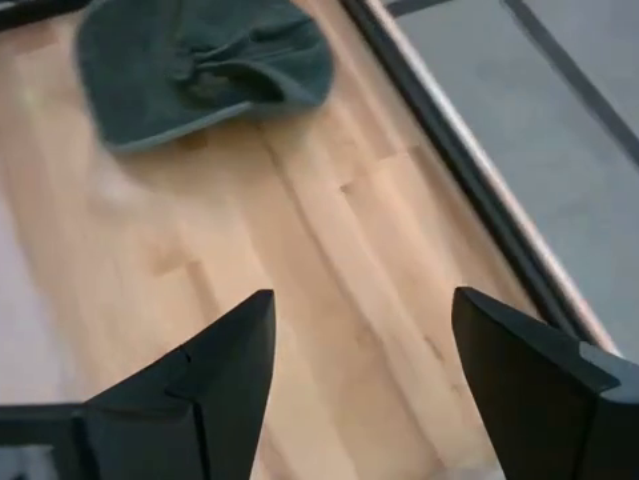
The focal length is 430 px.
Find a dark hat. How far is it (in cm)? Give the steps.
Pixel: (191, 62)
Endpoints: (83, 84), (316, 26)
Apparent size = √((316 - 83)² + (84 - 26)²) = 240 px
Real size ≈ 22.2 cm
Depth = focal length · real size / apparent size = 430 · 22.2 / 240 = 39.8 cm
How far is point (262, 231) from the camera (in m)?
0.367
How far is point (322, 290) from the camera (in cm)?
35.2
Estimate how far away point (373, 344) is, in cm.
33.8
